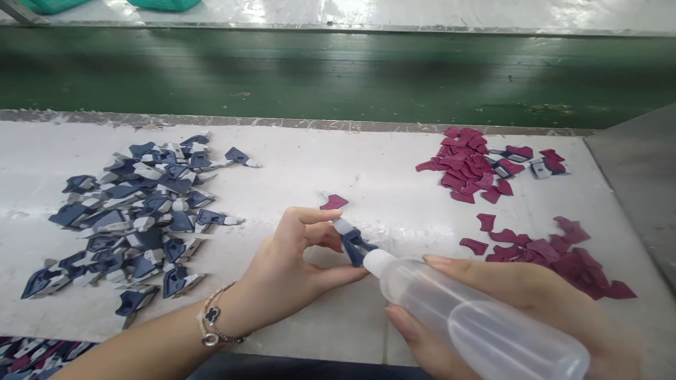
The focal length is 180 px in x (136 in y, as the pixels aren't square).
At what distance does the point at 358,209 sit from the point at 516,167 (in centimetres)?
24.7

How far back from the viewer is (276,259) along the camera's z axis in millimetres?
126

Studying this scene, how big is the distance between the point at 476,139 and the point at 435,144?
0.215ft

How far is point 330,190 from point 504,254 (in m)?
0.257

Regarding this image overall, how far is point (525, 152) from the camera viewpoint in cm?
29.6

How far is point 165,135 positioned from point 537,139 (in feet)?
2.134

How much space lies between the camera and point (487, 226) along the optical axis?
0.264 meters

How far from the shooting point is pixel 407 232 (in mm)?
256

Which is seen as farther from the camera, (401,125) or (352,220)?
(401,125)

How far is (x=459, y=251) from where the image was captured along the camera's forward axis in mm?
247

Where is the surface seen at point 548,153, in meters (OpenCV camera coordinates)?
(0.344, -0.078, 0.316)

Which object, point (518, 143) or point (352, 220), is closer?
point (352, 220)

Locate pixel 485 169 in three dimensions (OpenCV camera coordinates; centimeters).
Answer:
(22.7, -4.1, 29.2)

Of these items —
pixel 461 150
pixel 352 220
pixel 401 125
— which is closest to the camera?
pixel 352 220

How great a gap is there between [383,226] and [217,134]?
1.130ft

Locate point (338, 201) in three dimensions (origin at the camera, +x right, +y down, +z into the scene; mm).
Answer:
(-1, 21, 249)

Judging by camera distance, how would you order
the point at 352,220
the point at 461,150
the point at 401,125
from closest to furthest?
the point at 352,220 → the point at 461,150 → the point at 401,125

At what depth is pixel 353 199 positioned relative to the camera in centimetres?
27.1

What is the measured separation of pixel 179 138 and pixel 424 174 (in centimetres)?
42.4

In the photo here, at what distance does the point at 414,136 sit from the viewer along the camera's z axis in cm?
32.3

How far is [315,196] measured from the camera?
0.892ft

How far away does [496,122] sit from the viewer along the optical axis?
352 mm
